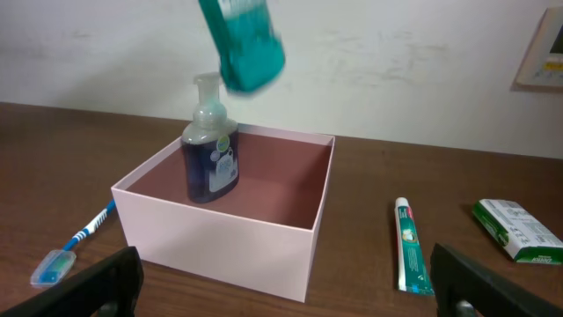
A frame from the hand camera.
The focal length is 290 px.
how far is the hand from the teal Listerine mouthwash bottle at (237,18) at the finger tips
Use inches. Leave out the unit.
8.4
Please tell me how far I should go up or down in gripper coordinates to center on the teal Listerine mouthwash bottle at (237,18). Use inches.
up: 3.1
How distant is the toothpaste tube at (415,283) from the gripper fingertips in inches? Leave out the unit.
9.9
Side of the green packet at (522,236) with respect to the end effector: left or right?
right
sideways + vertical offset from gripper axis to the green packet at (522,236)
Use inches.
right: 10.9, then down: 5.7
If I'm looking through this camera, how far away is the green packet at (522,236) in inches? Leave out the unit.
12.7
